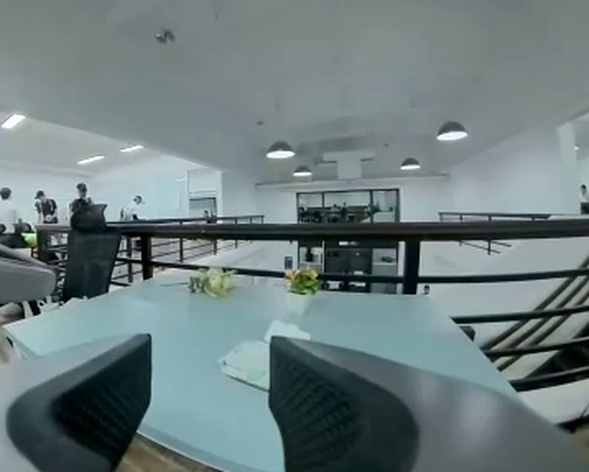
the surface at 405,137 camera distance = 586 centimeters
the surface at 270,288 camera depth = 103 centimeters
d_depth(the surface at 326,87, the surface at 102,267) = 294 centimeters
